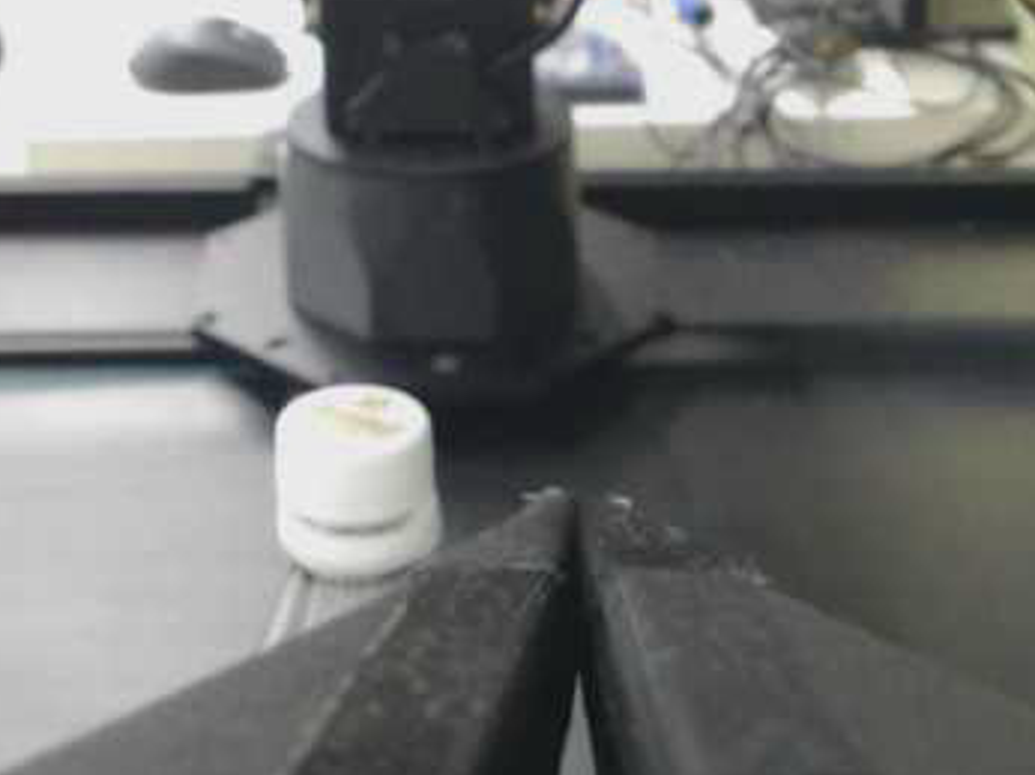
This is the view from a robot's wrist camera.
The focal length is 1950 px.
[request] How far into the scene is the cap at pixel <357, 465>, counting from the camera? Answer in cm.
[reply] Roughly 37.8 centimetres.
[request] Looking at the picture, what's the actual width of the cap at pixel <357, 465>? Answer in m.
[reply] Roughly 0.032 metres.
